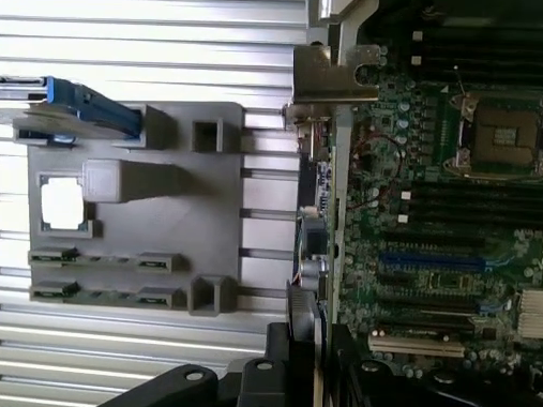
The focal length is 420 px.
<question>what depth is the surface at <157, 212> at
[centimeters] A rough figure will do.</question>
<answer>The surface at <157, 212> sits about 42 cm away.</answer>
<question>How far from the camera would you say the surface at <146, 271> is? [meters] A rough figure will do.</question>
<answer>About 0.40 m from the camera.</answer>
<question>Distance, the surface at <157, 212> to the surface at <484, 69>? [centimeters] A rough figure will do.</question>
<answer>My estimate is 33 cm.</answer>
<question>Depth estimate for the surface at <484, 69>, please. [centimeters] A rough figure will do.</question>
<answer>It's about 37 cm away.</answer>
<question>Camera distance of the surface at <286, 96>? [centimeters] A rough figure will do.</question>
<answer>The camera is 41 cm from the surface at <286, 96>.</answer>
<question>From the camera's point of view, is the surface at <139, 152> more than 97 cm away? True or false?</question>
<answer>False.</answer>
